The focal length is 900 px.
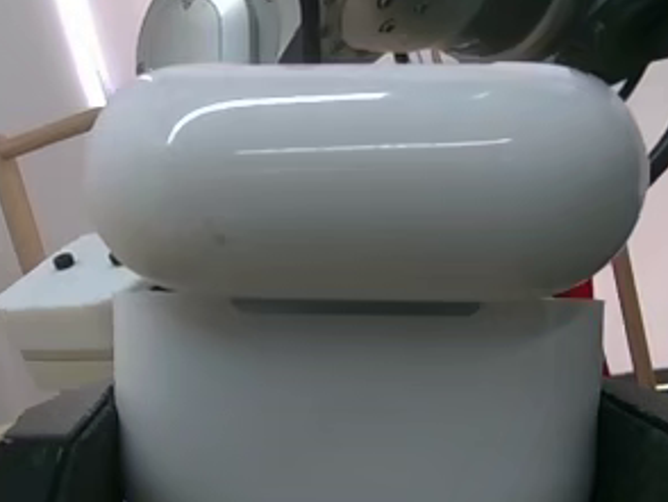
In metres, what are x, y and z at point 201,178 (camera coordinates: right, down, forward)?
(-0.011, -0.006, 0.075)

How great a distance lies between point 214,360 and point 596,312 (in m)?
0.037

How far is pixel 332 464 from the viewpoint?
0.279 feet

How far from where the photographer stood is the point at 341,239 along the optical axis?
76mm

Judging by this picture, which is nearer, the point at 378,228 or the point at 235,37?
the point at 378,228

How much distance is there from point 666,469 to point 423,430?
22mm

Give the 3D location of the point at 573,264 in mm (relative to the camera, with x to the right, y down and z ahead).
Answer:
(21, 1, 79)

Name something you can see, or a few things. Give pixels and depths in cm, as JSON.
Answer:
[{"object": "glossy white case", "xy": [362, 362], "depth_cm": 8.5}]

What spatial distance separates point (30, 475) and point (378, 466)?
0.033 meters

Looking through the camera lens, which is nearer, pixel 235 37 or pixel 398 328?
pixel 398 328

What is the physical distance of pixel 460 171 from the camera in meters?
0.075

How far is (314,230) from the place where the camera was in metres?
0.076

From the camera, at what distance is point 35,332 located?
0.642 ft

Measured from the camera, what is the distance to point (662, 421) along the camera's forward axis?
7.9 centimetres

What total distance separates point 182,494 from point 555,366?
0.124 feet

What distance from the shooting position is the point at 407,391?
0.278ft

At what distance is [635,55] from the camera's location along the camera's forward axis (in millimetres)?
335
